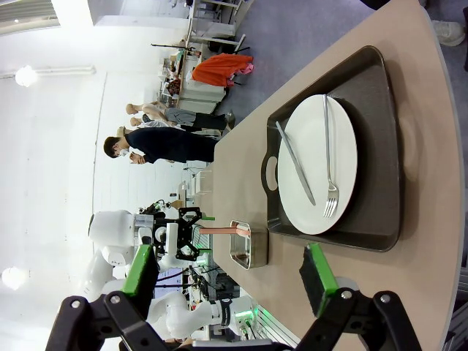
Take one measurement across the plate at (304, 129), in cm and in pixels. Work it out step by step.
Physical size ≈ 23.6 cm
Edge pixels: (310, 234), (323, 107)
Size in the image = √((323 - 310)² + (234 - 107)²) = 128 px
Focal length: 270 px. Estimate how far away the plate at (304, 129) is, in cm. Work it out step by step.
Distance from the camera = focal length × physical size / size in the image = 270 × 23.6 / 128 = 49.8 cm
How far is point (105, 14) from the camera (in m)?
3.413
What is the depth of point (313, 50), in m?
1.937
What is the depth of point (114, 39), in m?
3.613
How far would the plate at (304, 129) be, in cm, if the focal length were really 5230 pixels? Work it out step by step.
Distance from the camera = focal length × physical size / size in the image = 5230 × 23.6 / 128 = 964.3 cm
